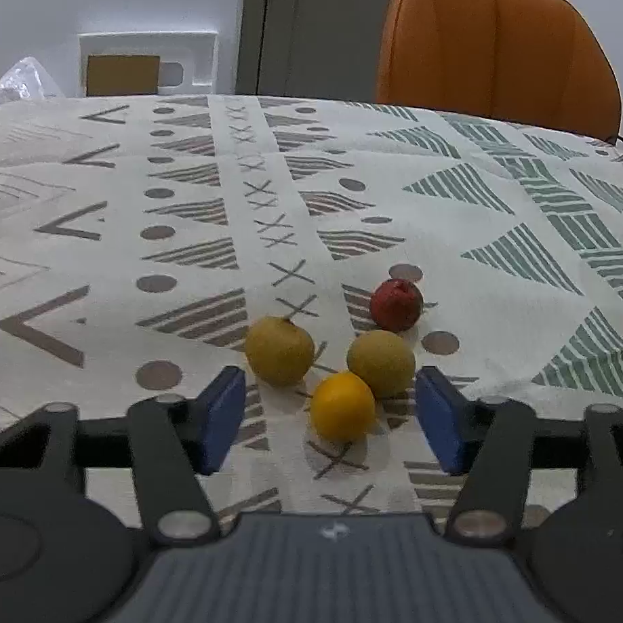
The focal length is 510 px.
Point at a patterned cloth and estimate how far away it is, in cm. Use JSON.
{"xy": [95, 253], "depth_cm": 23.6}
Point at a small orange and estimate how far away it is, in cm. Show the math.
Pixel: (344, 405)
Opposite edges: (342, 372), (342, 443)
Apparent span = 443 - 372 = 71 px
Physical span ~ 2.6 cm
Distance = focal length * physical span / apparent span = 510 * 2.6 / 71 = 18.7 cm
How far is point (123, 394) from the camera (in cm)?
17.8
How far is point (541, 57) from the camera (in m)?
0.756
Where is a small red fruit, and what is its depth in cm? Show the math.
Pixel: (396, 305)
Opposite edges: (372, 295), (419, 314)
Apparent span = sqrt((419 - 372)**2 + (314 - 295)**2) = 51 px
Physical span ~ 2.4 cm
Distance = focal length * physical span / apparent span = 510 * 2.4 / 51 = 24.0 cm
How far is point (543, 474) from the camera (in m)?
0.173
